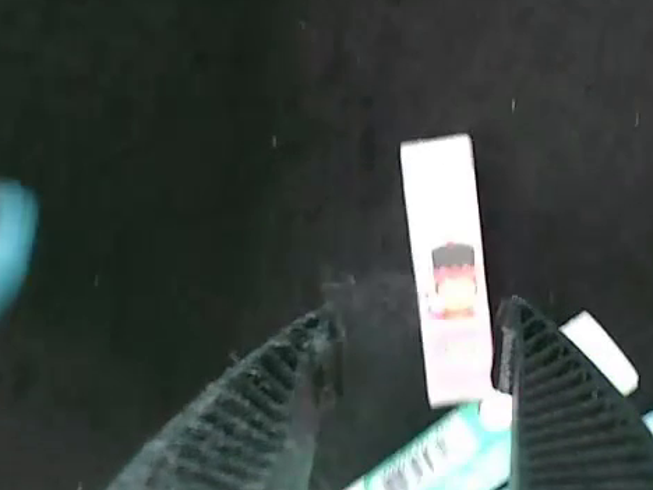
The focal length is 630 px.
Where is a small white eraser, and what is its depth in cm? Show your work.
Pixel: (438, 165)
Edges: (434, 140), (463, 401)
Span in the image = √((463 - 434)² + (401 - 140)²) = 263 px
True span ≈ 6.3 cm
Depth = focal length × true span / span in the image = 630 × 6.3 / 263 = 15.1 cm
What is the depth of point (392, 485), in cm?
16.2
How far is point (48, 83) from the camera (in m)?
0.162
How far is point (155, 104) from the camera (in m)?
0.162
